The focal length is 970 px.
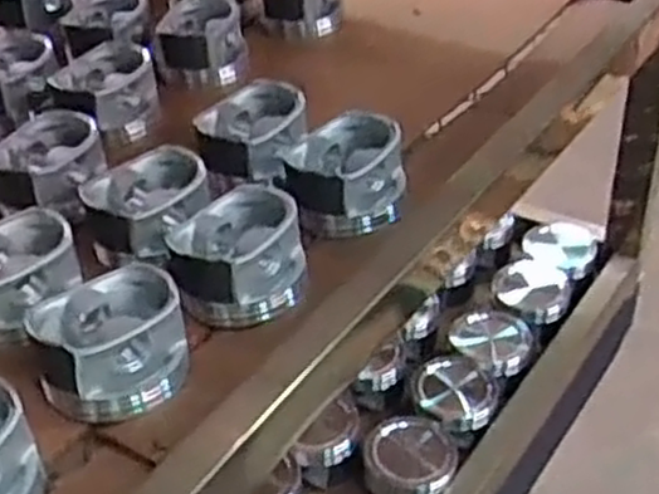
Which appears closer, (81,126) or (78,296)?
(78,296)

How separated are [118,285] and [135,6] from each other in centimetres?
35.4

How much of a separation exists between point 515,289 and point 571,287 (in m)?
0.075

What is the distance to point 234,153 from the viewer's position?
0.643 meters

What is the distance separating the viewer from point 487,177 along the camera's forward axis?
1.889 ft

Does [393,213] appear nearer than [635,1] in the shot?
Yes

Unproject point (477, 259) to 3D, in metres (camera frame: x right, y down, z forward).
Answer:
(0.158, 0.014, 1.029)

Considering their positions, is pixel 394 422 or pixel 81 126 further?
pixel 394 422

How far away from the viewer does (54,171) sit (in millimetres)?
629

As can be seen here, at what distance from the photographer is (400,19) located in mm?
855

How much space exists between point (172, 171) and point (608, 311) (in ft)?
1.754

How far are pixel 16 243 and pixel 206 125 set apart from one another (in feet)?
0.497

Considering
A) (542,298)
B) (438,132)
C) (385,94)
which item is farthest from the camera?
(542,298)

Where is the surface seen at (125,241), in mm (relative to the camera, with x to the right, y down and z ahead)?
(-121, -3, 573)

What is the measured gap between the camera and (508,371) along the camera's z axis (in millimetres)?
905

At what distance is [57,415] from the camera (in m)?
0.488

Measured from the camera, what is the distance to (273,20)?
846mm

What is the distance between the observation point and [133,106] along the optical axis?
2.370ft

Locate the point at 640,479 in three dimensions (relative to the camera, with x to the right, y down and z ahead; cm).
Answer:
(45.8, 34.2, 141.1)

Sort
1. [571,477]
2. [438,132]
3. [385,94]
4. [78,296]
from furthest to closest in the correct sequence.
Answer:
1. [571,477]
2. [385,94]
3. [438,132]
4. [78,296]

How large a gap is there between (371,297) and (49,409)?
174 millimetres

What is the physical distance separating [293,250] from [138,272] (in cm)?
9.3

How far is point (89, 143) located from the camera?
0.638 metres
